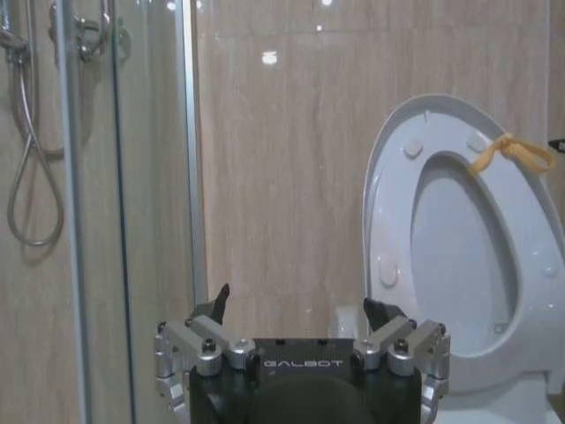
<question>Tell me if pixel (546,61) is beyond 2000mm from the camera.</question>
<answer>Nope.</answer>
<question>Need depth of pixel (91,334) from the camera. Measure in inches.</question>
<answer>18.4in, roughly.</answer>
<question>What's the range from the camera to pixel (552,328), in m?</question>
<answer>Approximately 0.534m.</answer>
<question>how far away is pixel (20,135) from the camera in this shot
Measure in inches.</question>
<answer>Close to 35.3in.</answer>
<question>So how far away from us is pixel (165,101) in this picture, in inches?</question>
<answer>Depth: 28.6in.</answer>
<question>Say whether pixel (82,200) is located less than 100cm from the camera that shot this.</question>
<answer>Yep.</answer>
